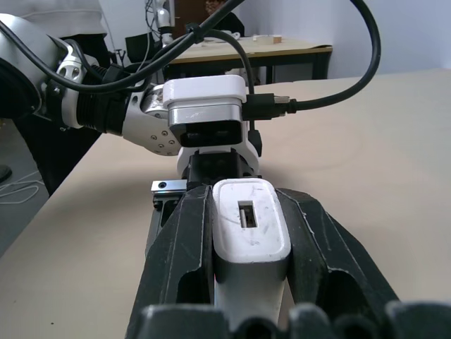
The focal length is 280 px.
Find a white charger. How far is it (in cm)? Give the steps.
Pixel: (248, 226)
Edges: (217, 254), (289, 252)
Span in pixels = √((289 - 217)² + (254 - 252)²) = 72 px
True span ≈ 2.0 cm
Depth = focal length × true span / span in pixels = 280 × 2.0 / 72 = 7.8 cm
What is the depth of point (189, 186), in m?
0.190
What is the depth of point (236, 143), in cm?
19.1
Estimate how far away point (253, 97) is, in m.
0.180
